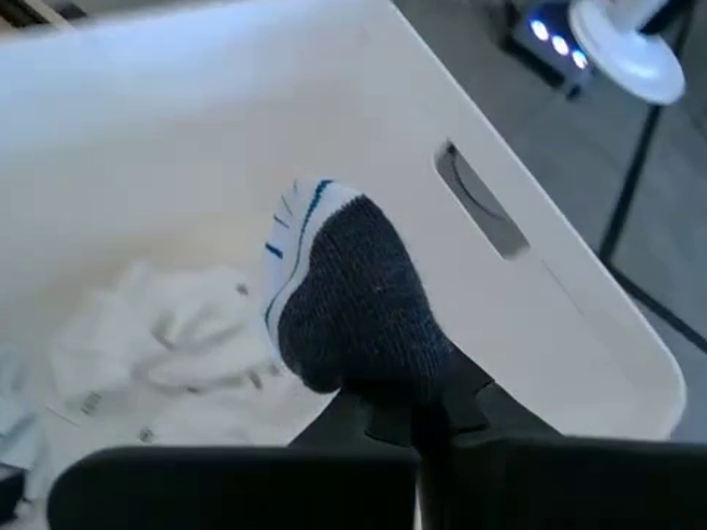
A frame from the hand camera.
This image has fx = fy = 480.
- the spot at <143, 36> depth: 22.3 cm.
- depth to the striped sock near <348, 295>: 9.2 cm.
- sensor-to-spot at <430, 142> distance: 29.7 cm.
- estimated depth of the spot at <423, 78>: 28.0 cm.
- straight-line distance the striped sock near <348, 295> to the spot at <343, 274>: 0.4 cm.
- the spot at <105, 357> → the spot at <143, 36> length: 19.3 cm.
